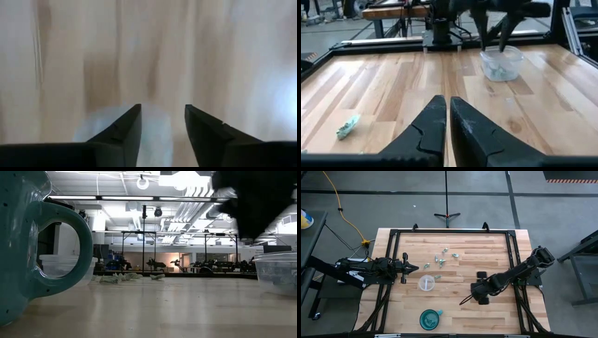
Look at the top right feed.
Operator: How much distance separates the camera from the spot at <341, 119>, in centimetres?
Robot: ~41.5cm
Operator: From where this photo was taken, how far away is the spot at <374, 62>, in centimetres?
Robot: ~67.2cm
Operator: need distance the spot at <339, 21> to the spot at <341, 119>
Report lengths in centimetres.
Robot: ~472.0cm
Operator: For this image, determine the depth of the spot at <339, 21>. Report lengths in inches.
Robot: ~175.9in
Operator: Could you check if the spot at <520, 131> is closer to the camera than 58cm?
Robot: Yes
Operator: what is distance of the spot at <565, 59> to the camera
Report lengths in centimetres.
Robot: ~62.8cm
